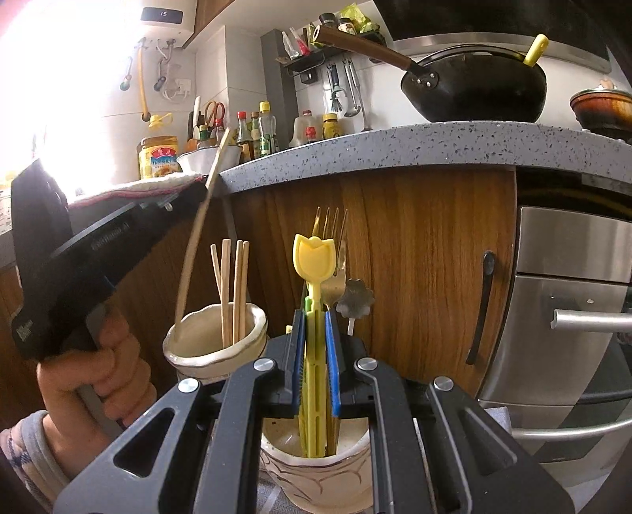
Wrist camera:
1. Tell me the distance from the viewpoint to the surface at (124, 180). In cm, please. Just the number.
64.5
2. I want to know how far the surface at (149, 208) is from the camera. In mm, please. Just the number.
130
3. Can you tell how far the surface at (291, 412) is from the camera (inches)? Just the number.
2.6
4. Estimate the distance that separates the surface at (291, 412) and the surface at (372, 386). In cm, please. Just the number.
2.8
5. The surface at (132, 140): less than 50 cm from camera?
no
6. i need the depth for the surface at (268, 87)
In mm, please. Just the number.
862
